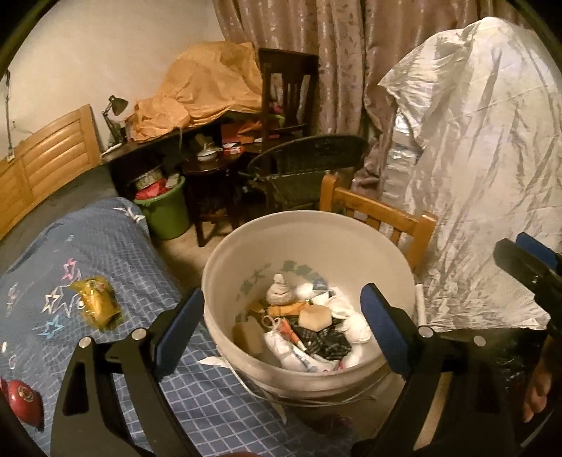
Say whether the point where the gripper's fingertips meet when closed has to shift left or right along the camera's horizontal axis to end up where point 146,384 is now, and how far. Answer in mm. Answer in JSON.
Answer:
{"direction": "left", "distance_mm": 40}

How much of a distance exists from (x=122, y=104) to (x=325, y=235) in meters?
1.518

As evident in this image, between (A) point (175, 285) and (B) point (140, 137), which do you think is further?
(B) point (140, 137)

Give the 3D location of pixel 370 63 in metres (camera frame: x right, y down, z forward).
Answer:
(0.435, -0.842, 0.757)

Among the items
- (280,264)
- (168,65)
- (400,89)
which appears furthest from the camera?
(168,65)

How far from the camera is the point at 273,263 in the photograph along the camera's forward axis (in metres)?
0.370

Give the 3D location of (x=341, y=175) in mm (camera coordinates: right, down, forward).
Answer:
(318, -305, 1109)

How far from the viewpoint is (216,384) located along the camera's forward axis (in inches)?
6.19

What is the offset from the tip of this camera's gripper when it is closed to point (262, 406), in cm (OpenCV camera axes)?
(-1.9, 12.2, 1.5)

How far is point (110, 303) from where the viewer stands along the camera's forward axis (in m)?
0.209

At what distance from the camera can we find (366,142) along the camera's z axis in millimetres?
687

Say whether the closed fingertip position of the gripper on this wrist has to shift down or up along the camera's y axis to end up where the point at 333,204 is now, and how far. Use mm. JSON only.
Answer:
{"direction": "up", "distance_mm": 94}

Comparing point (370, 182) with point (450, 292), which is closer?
point (450, 292)

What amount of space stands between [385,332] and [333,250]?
0.914 feet

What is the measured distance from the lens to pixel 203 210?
1.161m

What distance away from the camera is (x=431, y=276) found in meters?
0.422

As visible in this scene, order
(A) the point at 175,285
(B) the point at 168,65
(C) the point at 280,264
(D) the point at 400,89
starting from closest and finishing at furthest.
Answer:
1. (A) the point at 175,285
2. (C) the point at 280,264
3. (D) the point at 400,89
4. (B) the point at 168,65

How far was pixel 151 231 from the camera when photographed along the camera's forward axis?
1165 mm

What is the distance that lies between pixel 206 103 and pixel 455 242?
1.406 meters

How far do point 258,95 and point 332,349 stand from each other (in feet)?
4.096

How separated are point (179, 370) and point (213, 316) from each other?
0.069 metres

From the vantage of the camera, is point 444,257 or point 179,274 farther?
point 179,274

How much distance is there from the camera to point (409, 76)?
1.650 feet

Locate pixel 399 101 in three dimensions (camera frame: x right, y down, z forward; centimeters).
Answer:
(40.6, -45.6, 56.9)

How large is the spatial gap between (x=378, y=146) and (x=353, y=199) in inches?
29.77

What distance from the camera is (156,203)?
102.7 cm

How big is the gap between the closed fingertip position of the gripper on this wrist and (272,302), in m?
0.260
